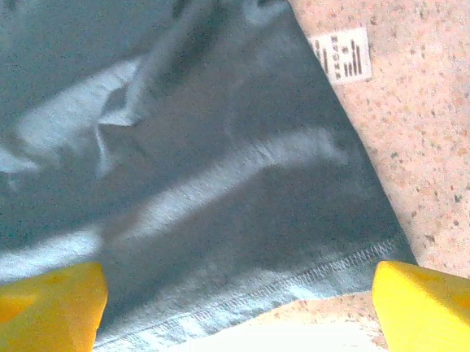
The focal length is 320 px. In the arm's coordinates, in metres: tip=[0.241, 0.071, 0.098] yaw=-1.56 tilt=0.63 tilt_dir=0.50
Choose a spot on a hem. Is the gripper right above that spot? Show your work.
Hem: at (298, 280)
Where the gripper would land: (289, 236)
Error right in the picture ~ 0.005 m
Error up in the picture ~ -0.022 m
Picture right, in the arm's axes = (cos(yaw), sin(yaw)) = (cos(-1.56), sin(-1.56)) = (0.011, -1.000)
Picture up, in the arm's axes = (-sin(yaw), cos(yaw)) = (1.000, 0.011)
Move = error right * picture right + error up * picture up = 0.005 * (0.011, -1.000) + (-0.022) * (1.000, 0.011) = (-0.022, -0.005) m
Target = tip + move = (0.241, 0.071) + (-0.022, -0.005) = (0.219, 0.066) m
Length of the move = sqrt((-0.022)**2 + (-0.005)**2) = 0.023 m
Lined up (within 0.02 m)? 0.023 >= 0.02, so no
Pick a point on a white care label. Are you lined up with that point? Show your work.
White care label: at (342, 54)
Where the gripper would land: (289, 236)
Error right in the picture ~ 0.032 m
Error up in the picture ~ 0.098 m
Picture right, in the arm's axes = (cos(yaw), sin(yaw)) = (cos(-1.56), sin(-1.56)) = (0.011, -1.000)
Picture up, in the arm's axes = (-sin(yaw), cos(yaw)) = (1.000, 0.011)
Move = error right * picture right + error up * picture up = 0.032 * (0.011, -1.000) + 0.098 * (1.000, 0.011) = (0.098, -0.031) m
Target = tip + move = (0.241, 0.071) + (0.098, -0.031) = (0.339, 0.040) m
Length of the move = sqrt(0.098**2 + (-0.031)**2) = 0.103 m
Lined up (within 0.02 m)? 0.103 >= 0.02, so no
